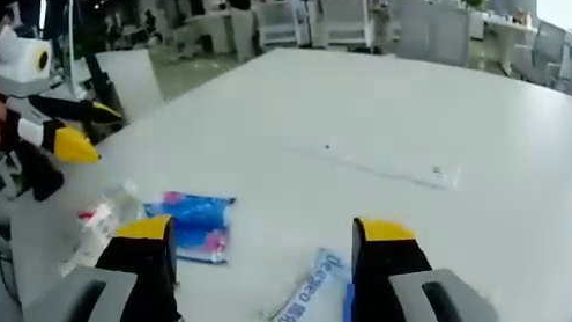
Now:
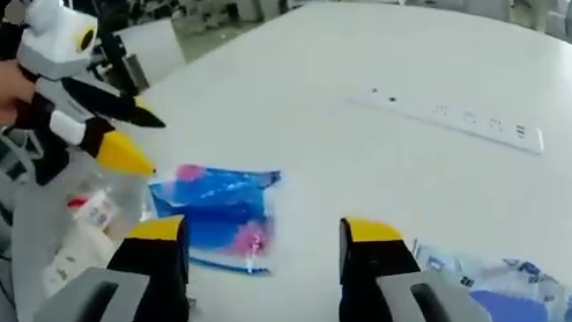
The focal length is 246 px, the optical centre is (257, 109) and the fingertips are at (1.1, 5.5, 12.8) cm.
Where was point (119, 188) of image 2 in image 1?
[118, 205]
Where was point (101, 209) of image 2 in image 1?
[105, 220]
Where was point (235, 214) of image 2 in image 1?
[204, 225]
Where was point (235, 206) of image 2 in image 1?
[204, 220]
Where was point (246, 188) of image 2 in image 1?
[212, 208]
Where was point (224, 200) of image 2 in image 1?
[197, 217]
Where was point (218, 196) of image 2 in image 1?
[193, 214]
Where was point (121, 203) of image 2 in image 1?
[121, 216]
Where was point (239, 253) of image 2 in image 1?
[208, 250]
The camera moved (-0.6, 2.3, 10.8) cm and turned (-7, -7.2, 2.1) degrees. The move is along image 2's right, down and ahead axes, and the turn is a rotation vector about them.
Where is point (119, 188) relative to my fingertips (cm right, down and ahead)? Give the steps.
In image 1: (118, 205)
Lens distortion: too large to triangulate
Depth ≈ 24.5 cm
Right of the camera ≈ -16.3 cm
Down from the camera ≈ 9.2 cm
From the fingertips = (right, down, depth) − fingertips = (-16.3, 9.2, 24.5) − (1.1, 5.5, 12.8) = (-17.4, 3.7, 11.7) cm
Between the fingers? no
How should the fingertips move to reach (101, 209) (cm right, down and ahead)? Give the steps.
In image 1: (105, 220)
Lens distortion: too large to triangulate
Depth ≈ 21.2 cm
Right of the camera ≈ -17.2 cm
Down from the camera ≈ 10.9 cm
From the fingertips = (right, down, depth) − fingertips = (-17.2, 10.9, 21.2) − (1.1, 5.5, 12.8) = (-18.3, 5.4, 8.4) cm
Between the fingers? no
